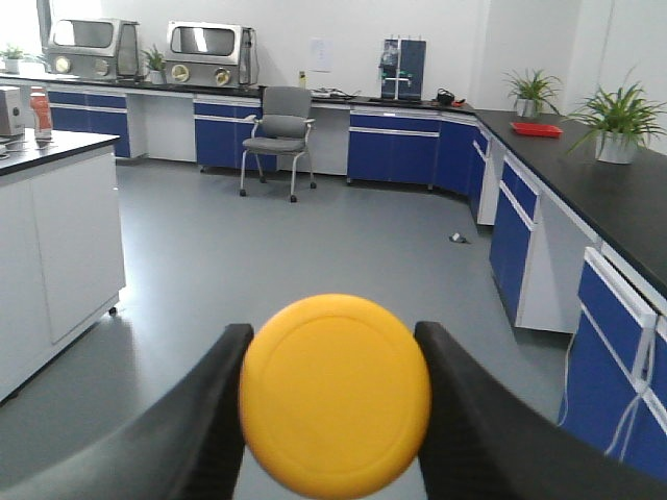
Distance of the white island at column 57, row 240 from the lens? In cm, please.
189.7 cm

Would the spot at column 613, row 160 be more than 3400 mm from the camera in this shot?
no

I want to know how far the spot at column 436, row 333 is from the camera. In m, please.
0.110 m

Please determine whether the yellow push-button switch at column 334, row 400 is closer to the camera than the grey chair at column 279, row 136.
yes

